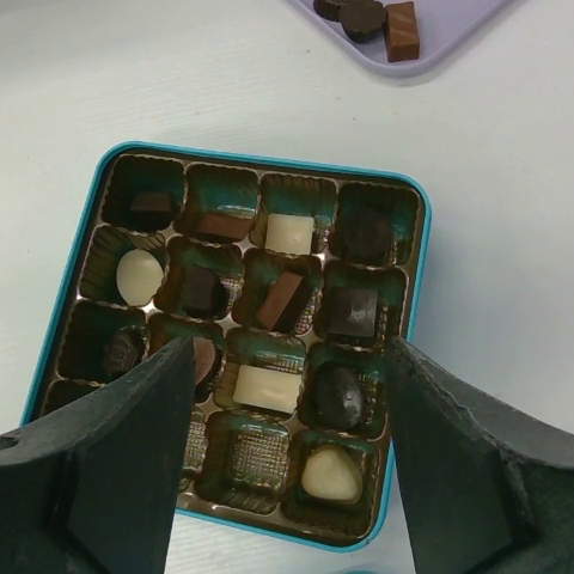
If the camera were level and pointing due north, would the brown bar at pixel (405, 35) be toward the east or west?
east
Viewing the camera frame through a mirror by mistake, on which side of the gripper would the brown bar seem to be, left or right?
left
